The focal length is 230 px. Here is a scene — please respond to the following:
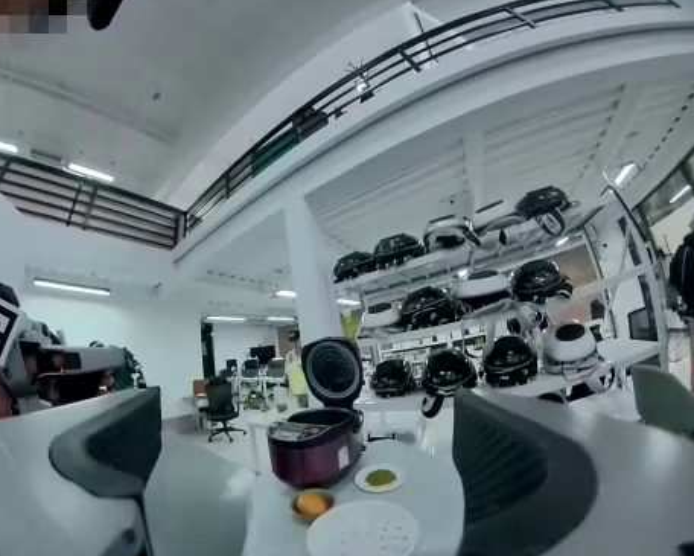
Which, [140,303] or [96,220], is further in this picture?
[140,303]

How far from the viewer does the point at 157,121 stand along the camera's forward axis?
280.0cm

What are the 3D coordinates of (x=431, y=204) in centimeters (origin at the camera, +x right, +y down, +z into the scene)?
(111.2, -93.7, 293.9)

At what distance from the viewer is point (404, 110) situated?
1512 millimetres

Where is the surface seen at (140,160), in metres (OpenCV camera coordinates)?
(-4.255, -2.613, 3.375)

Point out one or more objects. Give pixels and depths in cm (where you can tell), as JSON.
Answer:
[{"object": "white perforated steamer tray", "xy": [362, 536]}, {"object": "dark red rice cooker", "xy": [315, 445], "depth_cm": 54.3}]

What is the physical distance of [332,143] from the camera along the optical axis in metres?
1.714

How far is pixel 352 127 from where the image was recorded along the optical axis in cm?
160.1

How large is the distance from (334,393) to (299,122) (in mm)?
2751

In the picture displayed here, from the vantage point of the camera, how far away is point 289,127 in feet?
8.207

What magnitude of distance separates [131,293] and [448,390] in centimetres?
496.0

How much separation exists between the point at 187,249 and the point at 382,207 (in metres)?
2.634

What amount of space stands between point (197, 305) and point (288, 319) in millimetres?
2949

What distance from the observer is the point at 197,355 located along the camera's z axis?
161.26 inches

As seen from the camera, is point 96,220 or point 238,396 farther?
point 238,396

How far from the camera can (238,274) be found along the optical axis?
3.903 meters

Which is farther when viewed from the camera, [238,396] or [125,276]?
[238,396]

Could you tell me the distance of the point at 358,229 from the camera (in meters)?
3.214
